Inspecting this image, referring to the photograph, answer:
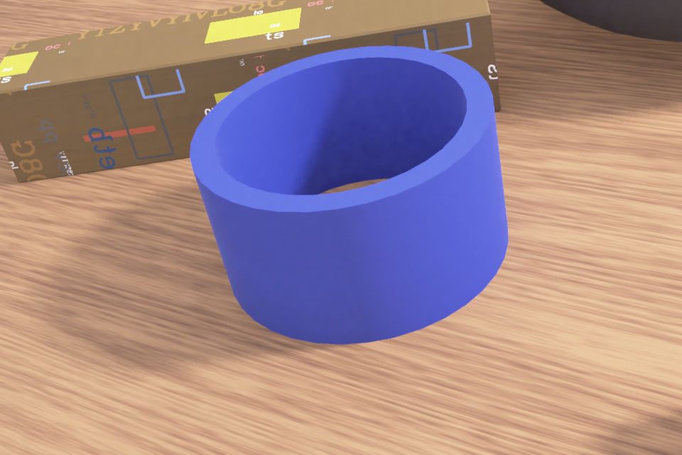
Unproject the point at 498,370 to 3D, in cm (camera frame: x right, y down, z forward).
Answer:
(4.3, 3.9, 27.8)

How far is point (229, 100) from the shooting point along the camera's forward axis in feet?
1.074

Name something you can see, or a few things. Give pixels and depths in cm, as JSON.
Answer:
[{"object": "box", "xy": [192, 69], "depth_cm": 37.5}]

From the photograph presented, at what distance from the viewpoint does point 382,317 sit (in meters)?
0.291

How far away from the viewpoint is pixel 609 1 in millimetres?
354

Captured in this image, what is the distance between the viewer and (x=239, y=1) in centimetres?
51.3

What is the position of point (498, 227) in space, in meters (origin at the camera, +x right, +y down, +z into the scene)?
(0.047, 0.000, 0.306)

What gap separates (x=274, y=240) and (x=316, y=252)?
1.2 cm

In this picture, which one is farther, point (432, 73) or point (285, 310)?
point (432, 73)

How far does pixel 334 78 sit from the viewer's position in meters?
0.339

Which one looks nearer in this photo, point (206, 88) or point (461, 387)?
point (461, 387)

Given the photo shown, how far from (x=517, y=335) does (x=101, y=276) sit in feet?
0.472

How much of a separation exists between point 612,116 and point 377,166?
8.6cm

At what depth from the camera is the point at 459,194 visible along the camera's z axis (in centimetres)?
28.1

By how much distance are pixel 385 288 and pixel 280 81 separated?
3.42 inches

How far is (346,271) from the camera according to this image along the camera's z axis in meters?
0.281

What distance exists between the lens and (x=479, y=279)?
0.990 feet

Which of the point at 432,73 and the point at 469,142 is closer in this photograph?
the point at 469,142
